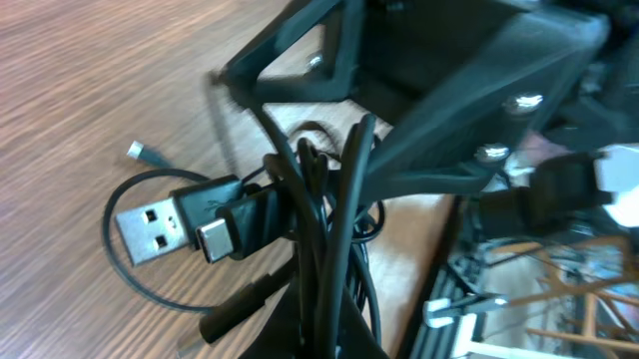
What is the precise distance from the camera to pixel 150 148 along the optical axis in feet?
0.772

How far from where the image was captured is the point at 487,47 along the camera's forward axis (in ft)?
0.300

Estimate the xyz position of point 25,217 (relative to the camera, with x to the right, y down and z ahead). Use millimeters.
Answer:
(-173, 22, 188)

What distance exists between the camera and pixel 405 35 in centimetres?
13.6

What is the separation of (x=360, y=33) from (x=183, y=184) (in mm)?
170

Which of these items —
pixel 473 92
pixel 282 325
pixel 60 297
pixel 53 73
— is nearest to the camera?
pixel 282 325

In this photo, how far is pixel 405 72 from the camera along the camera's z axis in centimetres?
14.4

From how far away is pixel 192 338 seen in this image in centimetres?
22.4

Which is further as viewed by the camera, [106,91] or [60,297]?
[106,91]

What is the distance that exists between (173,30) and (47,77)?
3.85 inches

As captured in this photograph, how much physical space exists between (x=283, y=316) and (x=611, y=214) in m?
0.357

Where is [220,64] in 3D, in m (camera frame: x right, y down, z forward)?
(-0.088, -0.102, 0.283)

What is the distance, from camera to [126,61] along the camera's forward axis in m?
0.239

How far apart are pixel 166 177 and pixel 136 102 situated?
59mm

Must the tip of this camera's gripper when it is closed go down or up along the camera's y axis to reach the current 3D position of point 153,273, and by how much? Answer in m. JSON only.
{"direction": "down", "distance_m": 0.030}

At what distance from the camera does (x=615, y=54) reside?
113mm

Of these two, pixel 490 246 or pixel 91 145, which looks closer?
pixel 91 145

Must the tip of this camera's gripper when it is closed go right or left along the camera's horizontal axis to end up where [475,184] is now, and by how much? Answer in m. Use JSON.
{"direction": "right", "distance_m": 0.060}

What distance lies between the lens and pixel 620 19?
0.348 ft

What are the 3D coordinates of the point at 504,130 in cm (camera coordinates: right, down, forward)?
(6.0, -1.6, 10.5)

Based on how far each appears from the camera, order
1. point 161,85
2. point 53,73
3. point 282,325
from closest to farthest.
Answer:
point 282,325 < point 53,73 < point 161,85

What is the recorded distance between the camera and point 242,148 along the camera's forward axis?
278 mm

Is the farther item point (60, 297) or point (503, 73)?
point (60, 297)

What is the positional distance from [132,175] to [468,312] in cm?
38.4

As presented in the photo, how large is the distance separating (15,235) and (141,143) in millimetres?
89

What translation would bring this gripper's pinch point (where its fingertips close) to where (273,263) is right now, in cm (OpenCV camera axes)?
(-3.8, 3.6, 17.6)

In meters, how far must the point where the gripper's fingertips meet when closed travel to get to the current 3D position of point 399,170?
0.044
